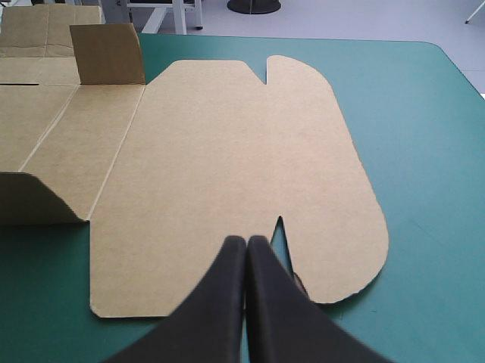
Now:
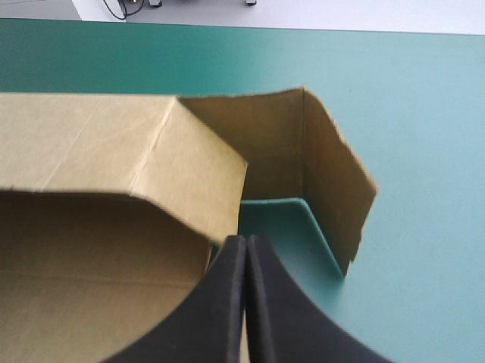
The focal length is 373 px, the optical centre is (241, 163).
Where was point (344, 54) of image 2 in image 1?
[267, 44]
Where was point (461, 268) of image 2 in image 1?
[377, 158]
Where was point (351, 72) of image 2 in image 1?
[273, 53]
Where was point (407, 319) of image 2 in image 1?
[337, 190]
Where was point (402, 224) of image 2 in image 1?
[325, 134]
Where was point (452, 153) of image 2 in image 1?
[359, 95]
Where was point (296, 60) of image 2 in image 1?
[227, 47]
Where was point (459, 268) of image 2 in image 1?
[376, 158]
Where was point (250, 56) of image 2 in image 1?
[187, 44]
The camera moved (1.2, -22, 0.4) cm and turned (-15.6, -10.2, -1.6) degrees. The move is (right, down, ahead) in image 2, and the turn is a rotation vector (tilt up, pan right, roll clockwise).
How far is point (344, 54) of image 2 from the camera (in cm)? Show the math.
Match in image 1: (267, 44)
Lens distortion: small
Without the rotation = (267, 44) rotated by (15.6, 10.2, 1.6) degrees = (350, -87)
Shift in y = -87 - 54 = -141 px
Pixels from centre = -87 - 163 = -250 px
Depth = (focal length · move down - pixels from centre · move ahead) / shift = (373 · (-22) - (-250) · 0.4) / (-141) = (-8206 - (-100)) / (-141) = -8106 / (-141) = 57.5 cm
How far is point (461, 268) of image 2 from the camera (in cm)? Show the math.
Match in image 1: (377, 158)
Lens distortion: small
Without the rotation = (377, 158) rotated by (15.6, 10.2, 1.6) degrees = (468, 53)
Shift in y = 53 - 268 = -215 px
Pixels from centre = 53 - 163 = -110 px
Depth = (focal length · move down - pixels from centre · move ahead) / shift = (373 · (-22) - (-110) · 0.4) / (-215) = (-8206 - (-44)) / (-215) = -8162 / (-215) = 38.0 cm
